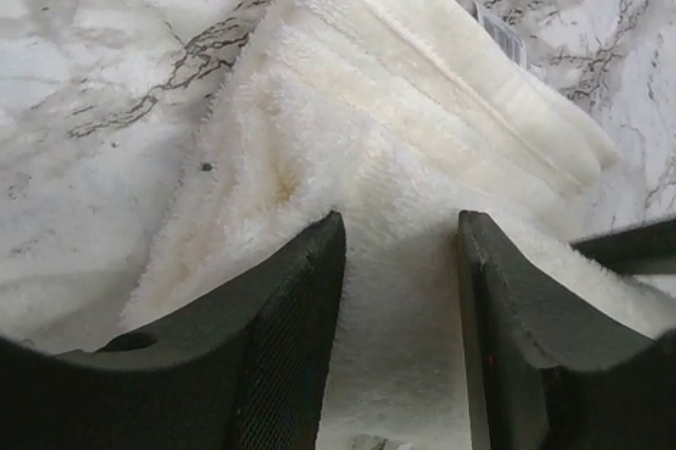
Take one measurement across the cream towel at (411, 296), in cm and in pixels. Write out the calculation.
True size: about 11.0 cm
Endpoints: (342, 432), (526, 74)
Apparent size = sqrt((526 - 342)^2 + (432 - 74)^2) = 403 px
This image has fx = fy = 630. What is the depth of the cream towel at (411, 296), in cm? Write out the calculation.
Distance from the camera = focal length * true size / apparent size = 630 * 11.0 / 403 = 17.2 cm
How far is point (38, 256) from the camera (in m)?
0.131
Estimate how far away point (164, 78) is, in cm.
15.4
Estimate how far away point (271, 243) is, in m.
0.135
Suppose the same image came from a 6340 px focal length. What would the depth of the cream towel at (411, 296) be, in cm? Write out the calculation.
Distance from the camera = focal length * true size / apparent size = 6340 * 11.0 / 403 = 173.1 cm
